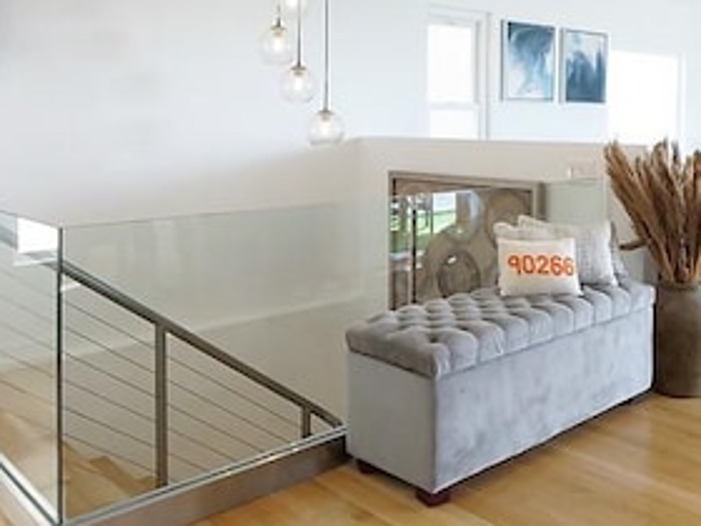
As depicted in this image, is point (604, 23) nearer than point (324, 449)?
No

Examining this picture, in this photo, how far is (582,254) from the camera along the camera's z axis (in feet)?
11.1

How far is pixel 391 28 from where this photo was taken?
537 cm

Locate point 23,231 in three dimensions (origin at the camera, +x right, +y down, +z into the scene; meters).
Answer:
(-1.04, -0.13, 2.75)

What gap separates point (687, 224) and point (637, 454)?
1.09m

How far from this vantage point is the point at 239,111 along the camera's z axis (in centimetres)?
484

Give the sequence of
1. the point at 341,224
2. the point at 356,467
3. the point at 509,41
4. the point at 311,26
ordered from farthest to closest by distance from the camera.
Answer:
1. the point at 509,41
2. the point at 311,26
3. the point at 341,224
4. the point at 356,467

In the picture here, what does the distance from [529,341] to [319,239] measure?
4.84 ft

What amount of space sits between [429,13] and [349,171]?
1.60 m

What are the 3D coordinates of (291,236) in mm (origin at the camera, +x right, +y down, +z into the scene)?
(-271, -152, 4007)

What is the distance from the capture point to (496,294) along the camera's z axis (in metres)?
3.26

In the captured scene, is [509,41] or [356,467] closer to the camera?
[356,467]

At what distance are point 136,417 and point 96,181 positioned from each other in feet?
4.76

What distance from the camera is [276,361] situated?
422 cm

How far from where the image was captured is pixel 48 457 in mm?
2648

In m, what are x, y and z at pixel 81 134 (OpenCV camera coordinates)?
(-1.38, -0.71, 4.31)

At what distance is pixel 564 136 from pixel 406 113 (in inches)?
88.8

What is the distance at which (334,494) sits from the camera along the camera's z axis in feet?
9.45

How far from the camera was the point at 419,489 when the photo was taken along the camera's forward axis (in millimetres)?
2781

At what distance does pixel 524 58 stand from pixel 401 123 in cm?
174

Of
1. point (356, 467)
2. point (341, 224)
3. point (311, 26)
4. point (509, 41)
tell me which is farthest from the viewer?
point (509, 41)

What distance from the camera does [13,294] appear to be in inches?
119
